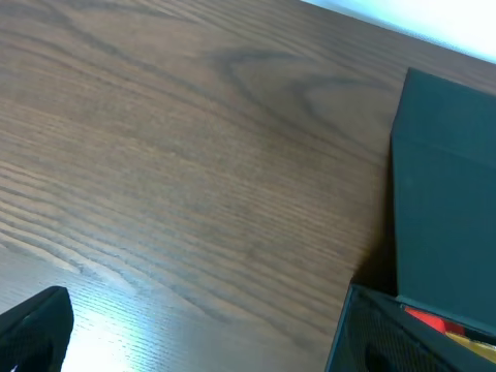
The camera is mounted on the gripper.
Compared with the jaws, the lid seen at (463,135) is off to the right.
From where the picture was taken, the lid seen at (463,135) is about 36 cm away.
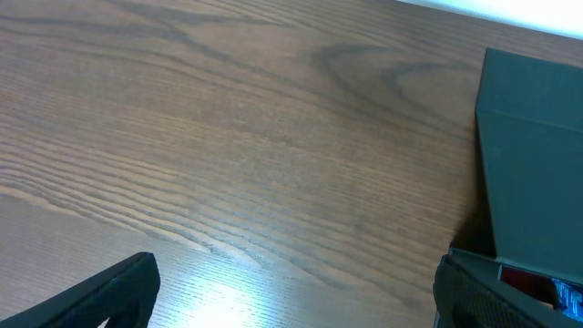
Compared with the jaws, the lid seen at (529,106) is off to the right.
From where the picture was taken, the lid seen at (529,106) is about 34 cm away.
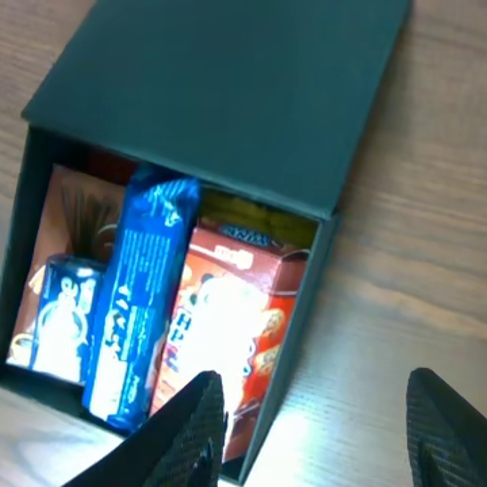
Compared with the jaws, the lid seen at (219,88) is off to the left.
From where the picture was taken, the Hello Panda box seen at (242,272) is about 26 cm away.
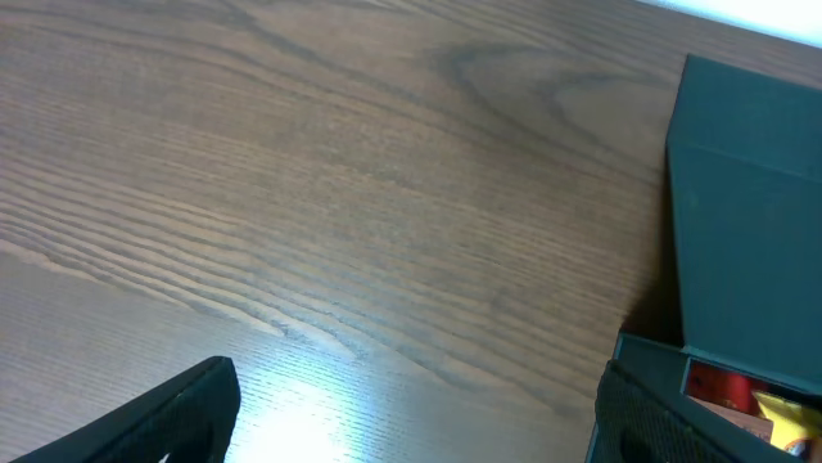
Compared with the jaws, the lid seen at (746,122) is off to the right.
From where the picture was taken, the yellow candy bag seen at (798,419) is about 29 cm away.
